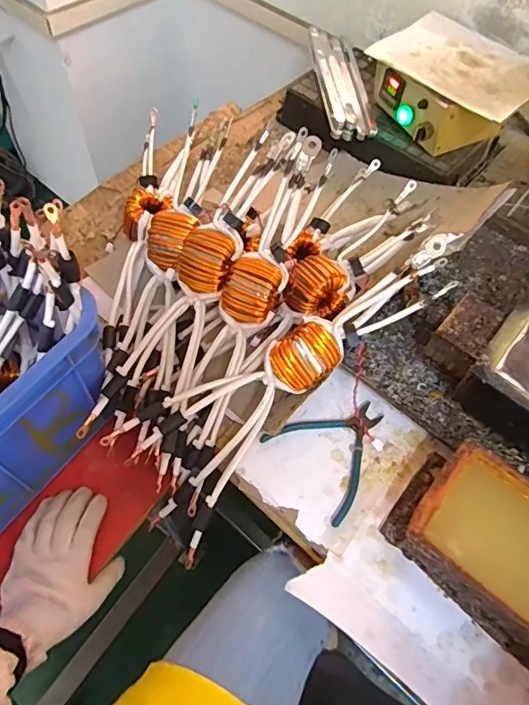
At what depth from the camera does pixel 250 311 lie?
591 mm

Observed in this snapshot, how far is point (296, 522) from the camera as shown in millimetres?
522

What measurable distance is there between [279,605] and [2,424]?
0.34 metres

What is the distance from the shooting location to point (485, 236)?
77.0cm

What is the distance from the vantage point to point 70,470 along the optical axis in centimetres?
61.9

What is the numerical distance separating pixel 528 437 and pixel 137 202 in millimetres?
617

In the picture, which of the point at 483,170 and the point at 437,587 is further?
the point at 483,170

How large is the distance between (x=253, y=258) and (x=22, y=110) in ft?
4.40

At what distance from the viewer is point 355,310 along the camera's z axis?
1.858 ft

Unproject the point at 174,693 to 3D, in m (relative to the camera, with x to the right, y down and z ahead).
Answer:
(-0.086, 0.326, 0.451)

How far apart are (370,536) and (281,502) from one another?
10.3 cm

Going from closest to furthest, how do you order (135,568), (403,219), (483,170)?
(403,219)
(483,170)
(135,568)

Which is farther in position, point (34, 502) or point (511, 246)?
point (511, 246)

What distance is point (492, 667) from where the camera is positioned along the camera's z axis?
46.4 cm

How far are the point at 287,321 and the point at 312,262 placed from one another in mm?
82

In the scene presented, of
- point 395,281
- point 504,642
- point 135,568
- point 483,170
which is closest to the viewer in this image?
point 504,642

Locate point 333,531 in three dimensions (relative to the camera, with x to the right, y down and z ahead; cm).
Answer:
(7.6, 19.6, 51.8)

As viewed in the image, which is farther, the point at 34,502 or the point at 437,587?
the point at 34,502

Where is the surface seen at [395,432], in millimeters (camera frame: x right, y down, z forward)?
(162, 100, 585)

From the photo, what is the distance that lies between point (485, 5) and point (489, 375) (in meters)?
0.71

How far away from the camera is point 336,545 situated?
51.0cm

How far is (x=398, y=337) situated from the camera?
0.66 m

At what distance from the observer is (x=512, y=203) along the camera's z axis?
0.83 metres
